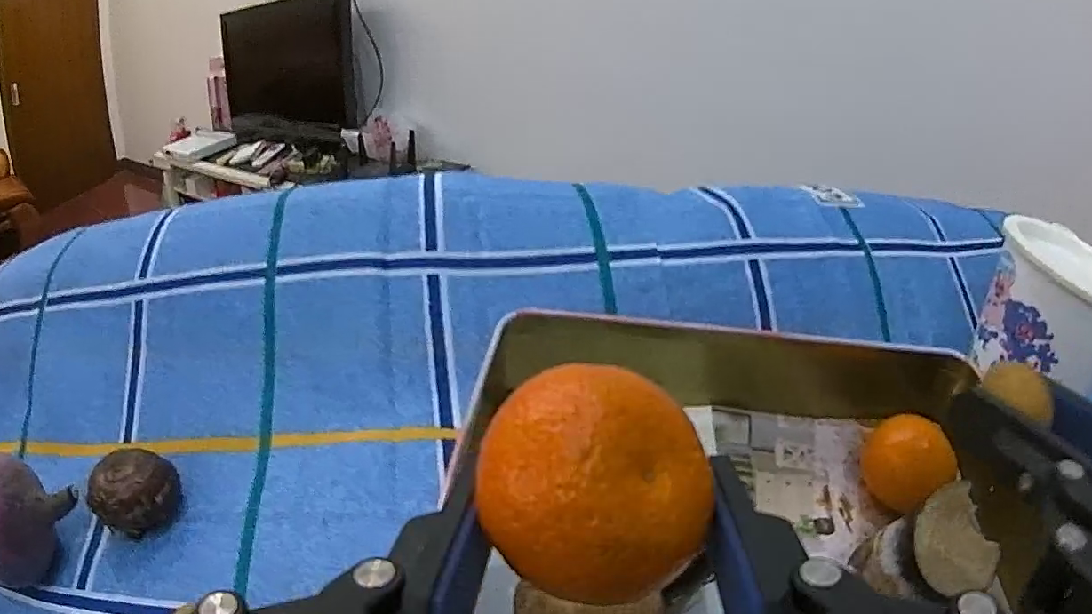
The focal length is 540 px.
Teleop here, how wide is the big orange at (591, 473) so I can set the jaws?
Answer: That'd be about 4.3 centimeters.
Say the depth of the big orange at (591, 473).
Answer: Approximately 8.5 centimeters.
Could you figure out which of the dark wrinkled fruit at (141, 485) and the blue checked cloth at (230, 329) is farther away?
Answer: The blue checked cloth is further away.
